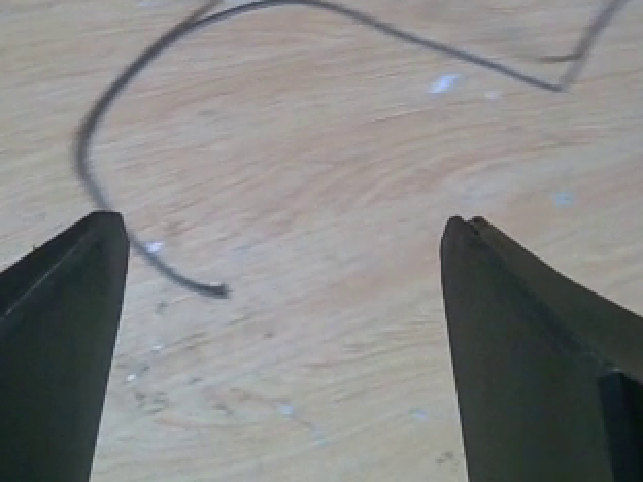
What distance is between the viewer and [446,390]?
44.0 cm

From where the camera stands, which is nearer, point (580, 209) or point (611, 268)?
point (580, 209)

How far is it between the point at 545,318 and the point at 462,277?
3.6 cm

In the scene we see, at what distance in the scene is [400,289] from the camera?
1.310 feet

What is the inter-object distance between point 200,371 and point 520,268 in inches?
9.81

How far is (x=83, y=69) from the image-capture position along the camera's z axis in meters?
0.279

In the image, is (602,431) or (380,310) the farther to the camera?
(380,310)

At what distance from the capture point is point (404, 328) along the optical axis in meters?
0.409

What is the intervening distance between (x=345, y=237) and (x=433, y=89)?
8.1 cm

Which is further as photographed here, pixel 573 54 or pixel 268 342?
pixel 573 54

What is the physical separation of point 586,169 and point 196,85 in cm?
25.1

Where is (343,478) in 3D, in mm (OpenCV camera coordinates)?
(10, 114, 412)

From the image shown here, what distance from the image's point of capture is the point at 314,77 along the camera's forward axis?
336 mm

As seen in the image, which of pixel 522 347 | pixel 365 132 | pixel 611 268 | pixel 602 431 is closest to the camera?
pixel 602 431

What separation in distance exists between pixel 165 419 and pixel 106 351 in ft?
0.700

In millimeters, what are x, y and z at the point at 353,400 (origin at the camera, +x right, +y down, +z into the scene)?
(15, 75, 402)

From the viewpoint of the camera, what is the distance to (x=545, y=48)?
41.5cm

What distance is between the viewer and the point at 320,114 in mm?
344

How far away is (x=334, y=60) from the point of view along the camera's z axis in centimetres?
34.1

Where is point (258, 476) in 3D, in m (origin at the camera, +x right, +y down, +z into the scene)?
(-0.029, 0.105, 0.380)

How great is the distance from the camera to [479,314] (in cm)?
12.1

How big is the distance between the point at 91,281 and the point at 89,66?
0.575ft

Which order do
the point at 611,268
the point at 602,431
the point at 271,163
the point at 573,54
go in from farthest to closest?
the point at 611,268 → the point at 573,54 → the point at 271,163 → the point at 602,431
